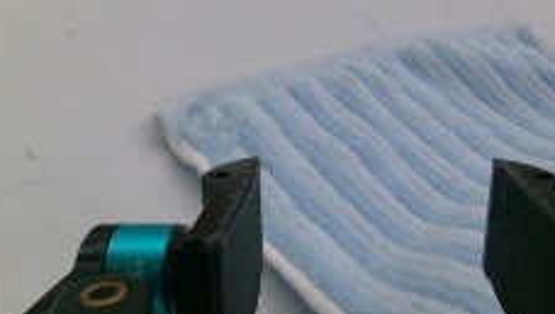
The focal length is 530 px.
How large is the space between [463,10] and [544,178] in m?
0.280

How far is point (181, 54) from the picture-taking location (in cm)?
23.4

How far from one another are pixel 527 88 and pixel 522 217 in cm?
20.2

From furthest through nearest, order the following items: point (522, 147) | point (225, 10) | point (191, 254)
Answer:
point (225, 10) > point (522, 147) > point (191, 254)

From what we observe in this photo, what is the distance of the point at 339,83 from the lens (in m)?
0.236

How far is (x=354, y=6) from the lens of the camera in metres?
0.307

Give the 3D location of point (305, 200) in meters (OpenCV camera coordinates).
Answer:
(0.010, 0.015, 0.182)

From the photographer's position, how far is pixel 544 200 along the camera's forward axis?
8.2 centimetres

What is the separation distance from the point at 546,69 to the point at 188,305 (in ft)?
0.870

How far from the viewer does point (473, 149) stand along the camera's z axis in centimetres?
22.3

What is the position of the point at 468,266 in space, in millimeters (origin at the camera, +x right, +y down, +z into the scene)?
(63, 36, 168)

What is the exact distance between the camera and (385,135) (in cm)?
21.7

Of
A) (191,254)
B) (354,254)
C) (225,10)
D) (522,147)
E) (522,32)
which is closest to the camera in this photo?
(191,254)

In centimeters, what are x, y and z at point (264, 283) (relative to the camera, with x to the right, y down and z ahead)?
(-0.4, 3.8, 15.9)

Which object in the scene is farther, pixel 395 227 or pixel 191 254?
pixel 395 227

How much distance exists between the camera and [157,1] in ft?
0.855

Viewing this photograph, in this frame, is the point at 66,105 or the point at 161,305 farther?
the point at 66,105

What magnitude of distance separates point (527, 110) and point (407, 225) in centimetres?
11.7

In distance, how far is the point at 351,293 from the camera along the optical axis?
15.6cm

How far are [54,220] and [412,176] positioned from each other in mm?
125

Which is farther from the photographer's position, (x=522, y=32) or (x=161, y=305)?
(x=522, y=32)

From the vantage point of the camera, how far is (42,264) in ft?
0.491

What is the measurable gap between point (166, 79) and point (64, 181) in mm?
65
